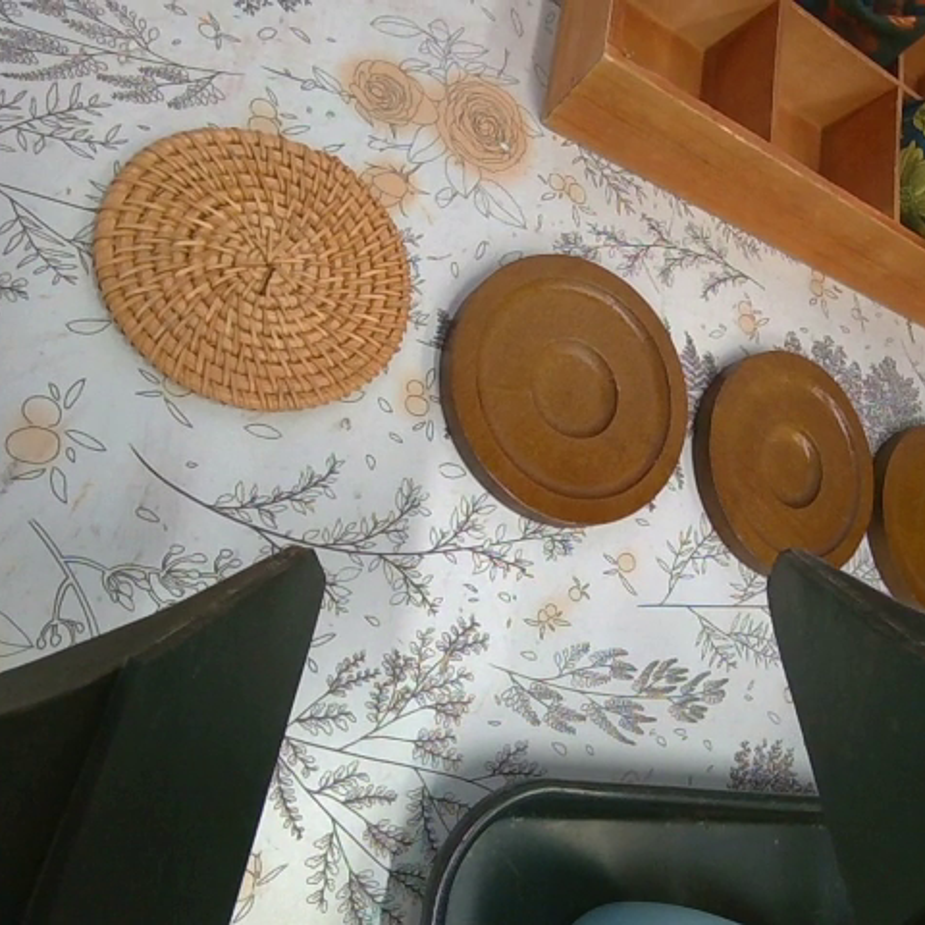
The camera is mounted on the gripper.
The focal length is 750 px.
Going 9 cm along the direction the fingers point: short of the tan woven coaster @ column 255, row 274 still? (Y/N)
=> Y.
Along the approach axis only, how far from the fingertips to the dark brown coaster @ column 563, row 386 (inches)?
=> ~5.3 in.
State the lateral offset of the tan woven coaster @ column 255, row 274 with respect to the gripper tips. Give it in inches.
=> 3.8 in left.
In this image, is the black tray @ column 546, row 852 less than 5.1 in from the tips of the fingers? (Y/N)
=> N.
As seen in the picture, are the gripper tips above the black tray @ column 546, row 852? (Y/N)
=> Y.
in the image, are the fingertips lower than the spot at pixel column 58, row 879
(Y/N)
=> N.
